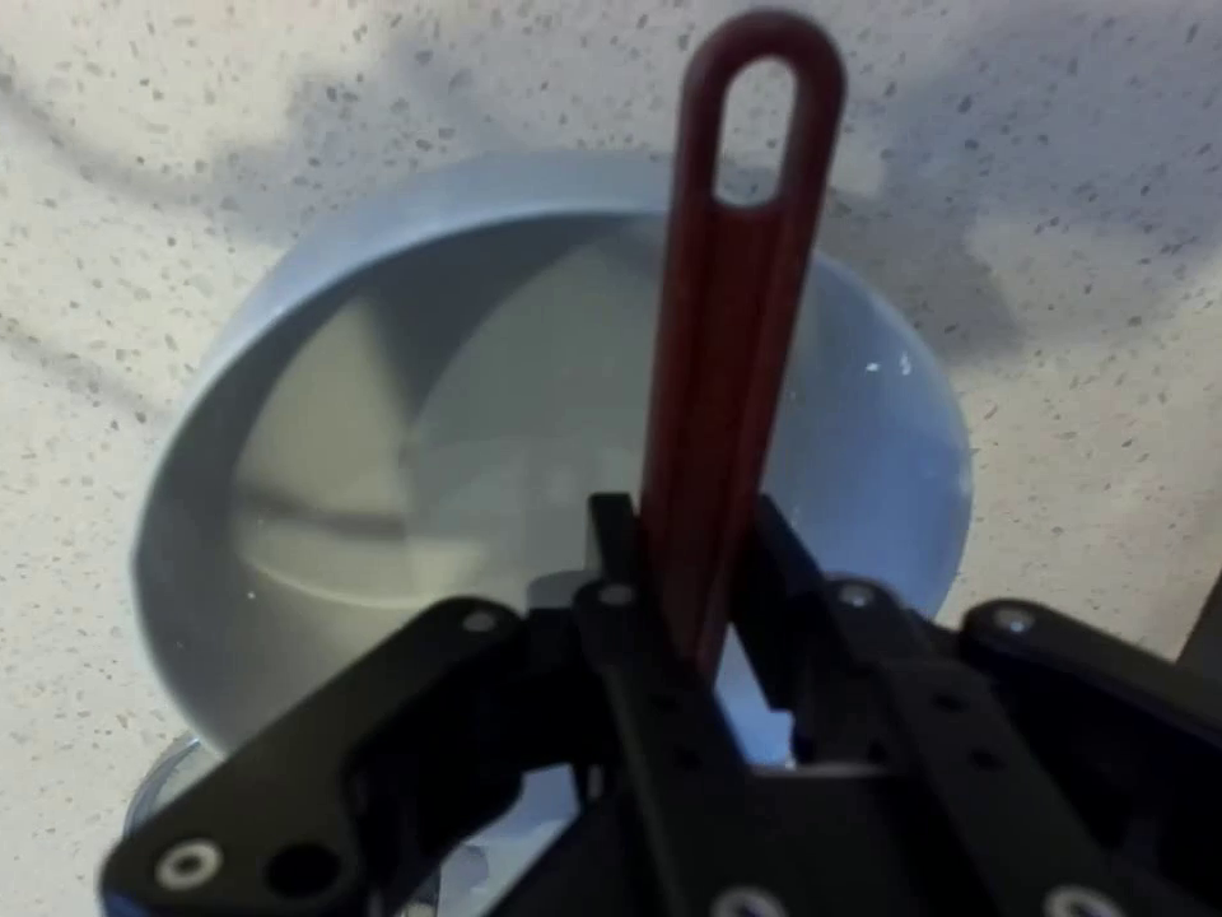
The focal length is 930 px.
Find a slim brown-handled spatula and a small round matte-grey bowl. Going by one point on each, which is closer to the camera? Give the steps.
Slim brown-handled spatula: pixel (727, 357), depth ≈ 13.7 cm
Small round matte-grey bowl: pixel (502, 409), depth ≈ 24.5 cm
Comparison: 13.7 < 24.5
Answer: slim brown-handled spatula
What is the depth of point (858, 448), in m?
0.22
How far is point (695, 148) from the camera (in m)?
0.12
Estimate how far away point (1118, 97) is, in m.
0.22
